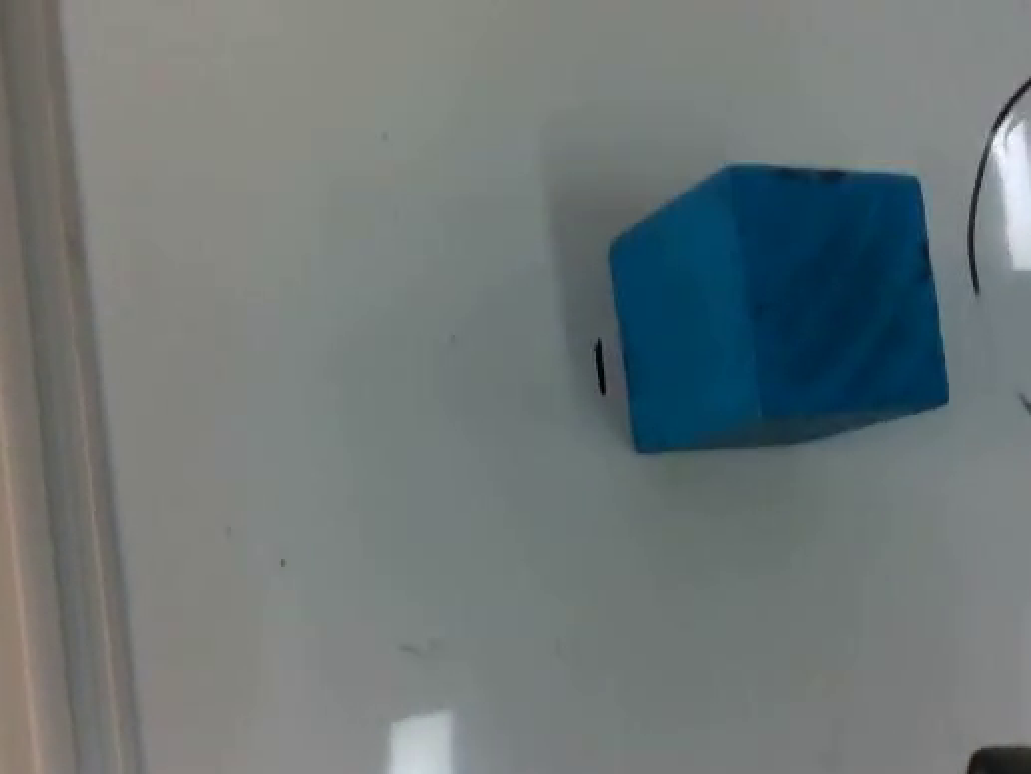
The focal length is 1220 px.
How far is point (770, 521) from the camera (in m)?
0.296
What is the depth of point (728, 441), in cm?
27.3
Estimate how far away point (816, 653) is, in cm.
29.6
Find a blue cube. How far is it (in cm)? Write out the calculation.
Location: (776, 304)
Edges: (620, 323), (932, 281)
Apparent size = √((932 − 620)² + (323 − 281)²) = 315 px
True size ≈ 6.8 cm
Distance from the camera = focal length × true size / apparent size = 1220 × 6.8 / 315 = 26.3 cm
